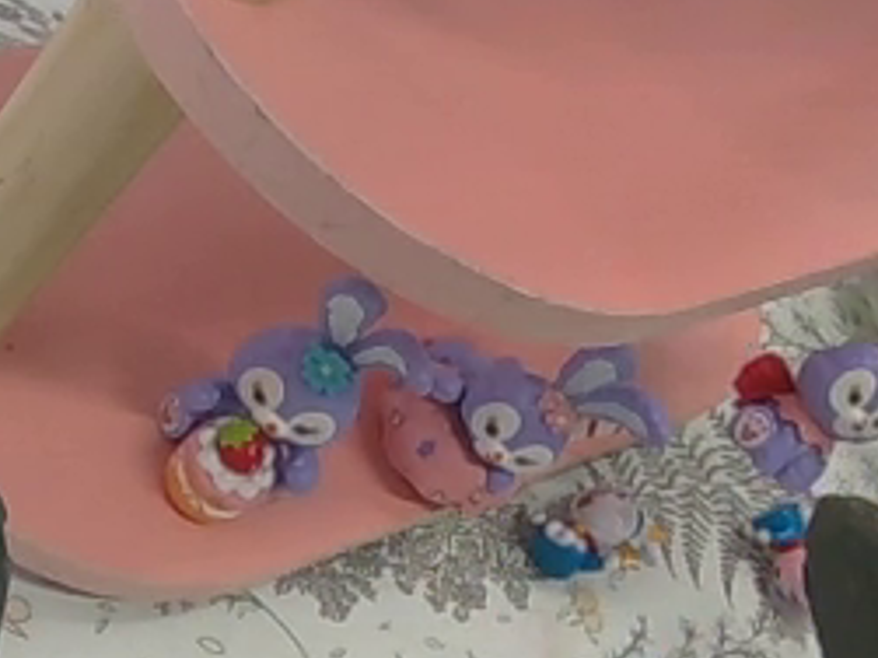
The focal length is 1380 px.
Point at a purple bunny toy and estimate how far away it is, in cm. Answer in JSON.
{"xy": [519, 421], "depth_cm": 40.1}
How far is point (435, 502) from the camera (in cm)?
43.3
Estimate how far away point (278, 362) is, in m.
0.361
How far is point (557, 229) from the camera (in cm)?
26.0
